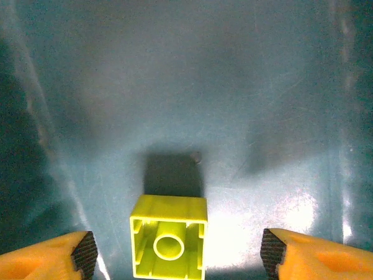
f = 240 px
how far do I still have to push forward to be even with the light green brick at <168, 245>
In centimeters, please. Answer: Approx. 1.2 centimeters.
